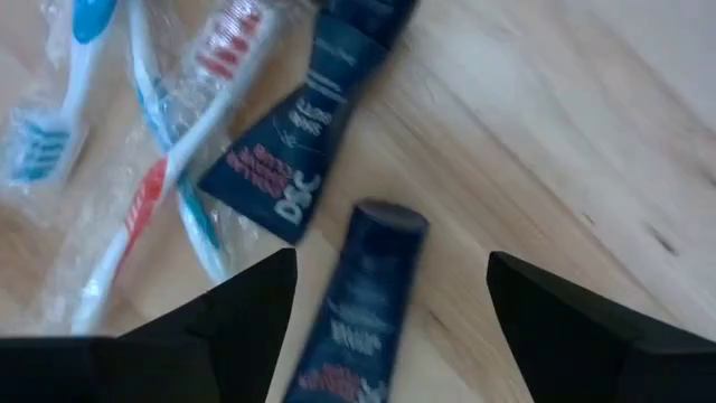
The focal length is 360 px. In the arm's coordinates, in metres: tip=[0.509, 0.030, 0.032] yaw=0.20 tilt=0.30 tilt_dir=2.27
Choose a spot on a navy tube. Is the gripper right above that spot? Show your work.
Navy tube: pixel (360, 297)
Where the gripper would land: (396, 253)
Offset right in the image: about -0.012 m
Offset up in the image: about -0.015 m
Image right, in the arm's axes = (cos(yaw), sin(yaw)) = (cos(0.20), sin(0.20)) = (0.980, 0.199)
Image up, in the arm's axes = (-sin(yaw), cos(yaw)) = (-0.199, 0.980)
Move = offset right * image right + offset up * image up = -0.012 * (0.980, 0.199) + (-0.015) * (-0.199, 0.980) = (-0.009, -0.017) m
New position = tip + move = (0.509, 0.030) + (-0.009, -0.017) = (0.500, 0.013) m
Length of the move = sqrt((-0.009)^2 + (-0.017)^2) = 0.019 m
Lined up (within 0.02 m)? 0.019 < 0.02, so yes
